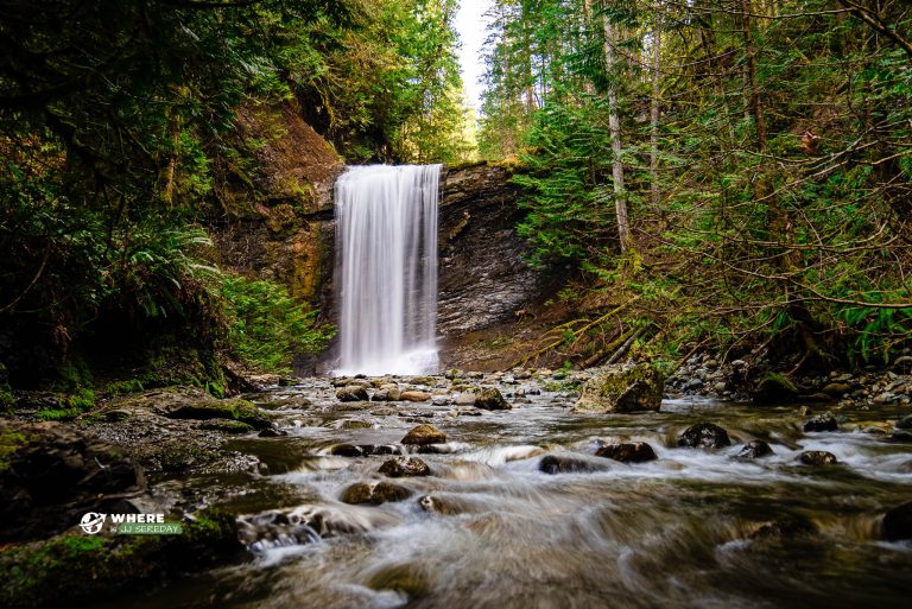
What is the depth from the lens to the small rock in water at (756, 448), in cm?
414.5
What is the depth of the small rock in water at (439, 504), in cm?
311.7
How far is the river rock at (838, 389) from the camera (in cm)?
602.3
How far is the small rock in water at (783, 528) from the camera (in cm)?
256.8
